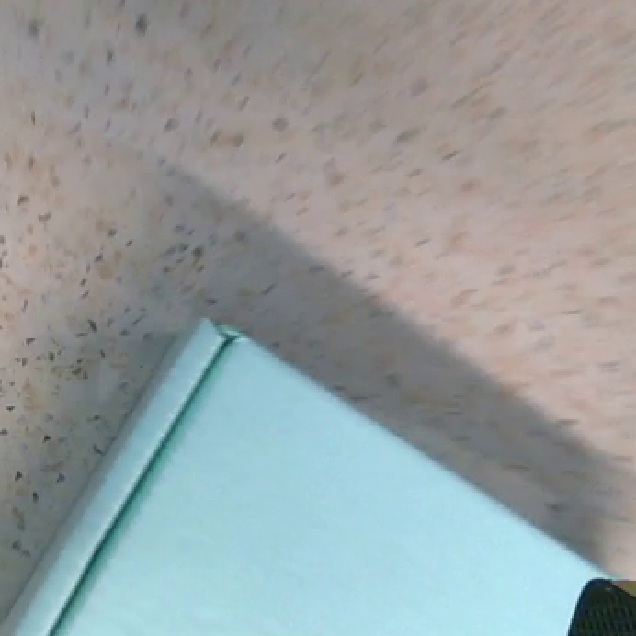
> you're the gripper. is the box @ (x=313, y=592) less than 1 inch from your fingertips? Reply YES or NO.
NO
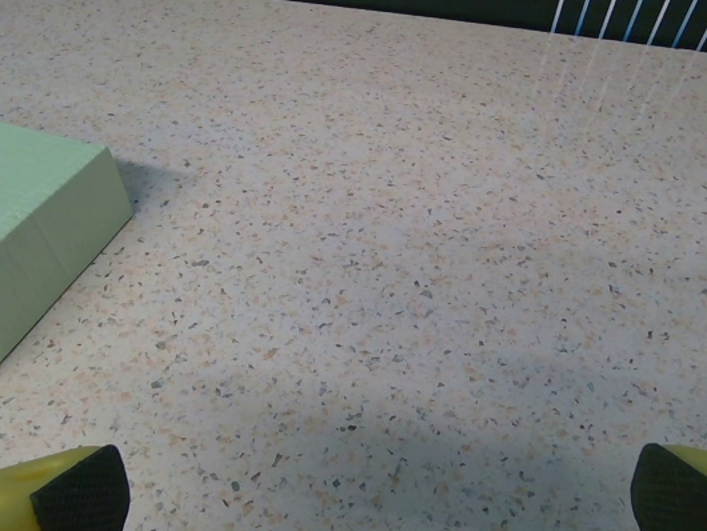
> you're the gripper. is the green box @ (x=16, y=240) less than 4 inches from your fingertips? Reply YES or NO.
NO
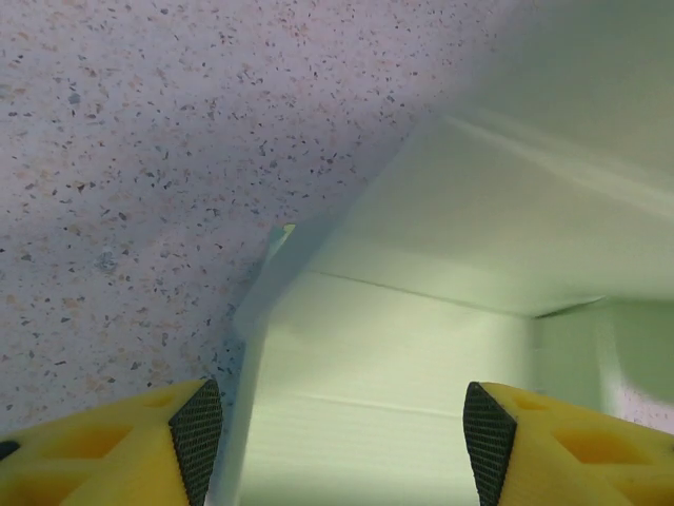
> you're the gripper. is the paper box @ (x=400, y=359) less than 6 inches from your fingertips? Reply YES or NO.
YES
